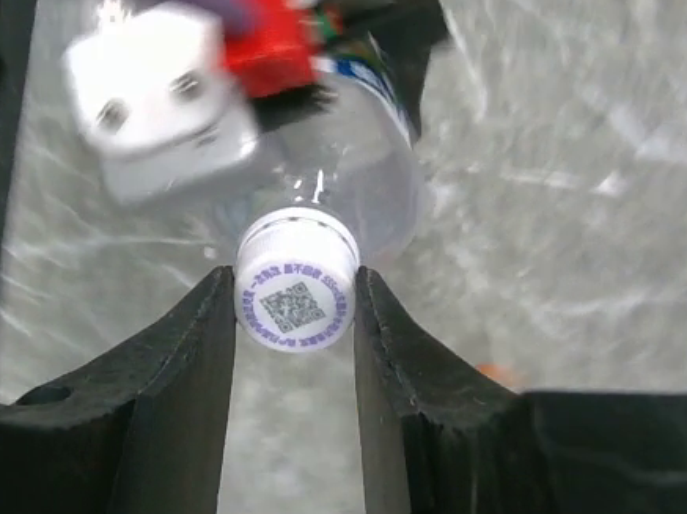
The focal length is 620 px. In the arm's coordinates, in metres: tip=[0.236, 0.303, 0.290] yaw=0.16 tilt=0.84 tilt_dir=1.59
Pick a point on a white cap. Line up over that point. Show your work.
White cap: at (299, 257)
Where the gripper would land: (250, 216)
Error right in the image ≈ 0.000 m
Error up in the image ≈ 0.008 m (measured in the arm's xy plane; from this camera angle, the point appears below the landing spot)
Image right, in the arm's axes = (cos(yaw), sin(yaw)) = (cos(0.16), sin(0.16)) = (0.987, 0.159)
Image up, in the arm's axes = (-sin(yaw), cos(yaw)) = (-0.159, 0.987)
Move = error right × image right + error up × image up = 0.000 × (0.987, 0.159) + 0.008 × (-0.159, 0.987) = (-0.001, 0.008) m
Goal = tip + move = (0.236, 0.303) + (-0.001, 0.008) = (0.235, 0.311) m
Distance to move = √((-0.001)² + 0.008²) = 0.008 m
Lined up before the move (within 0.02 m)? 0.008 < 0.02, so yes
